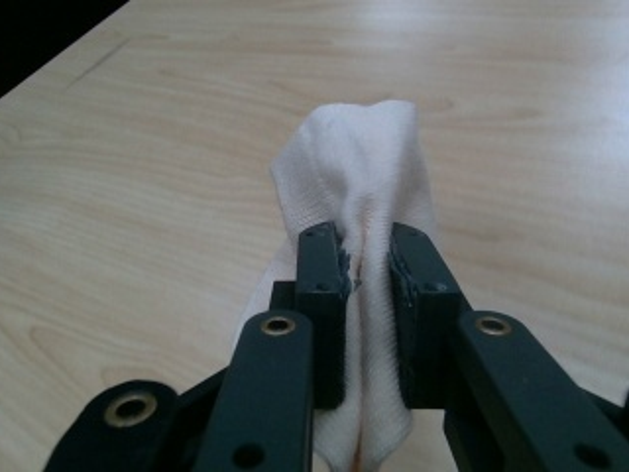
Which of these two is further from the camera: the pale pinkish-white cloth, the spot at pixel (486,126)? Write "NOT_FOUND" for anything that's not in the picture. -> spot at pixel (486,126)
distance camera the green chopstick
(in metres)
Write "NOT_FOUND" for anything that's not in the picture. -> NOT_FOUND
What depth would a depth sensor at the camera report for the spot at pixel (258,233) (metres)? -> 0.233
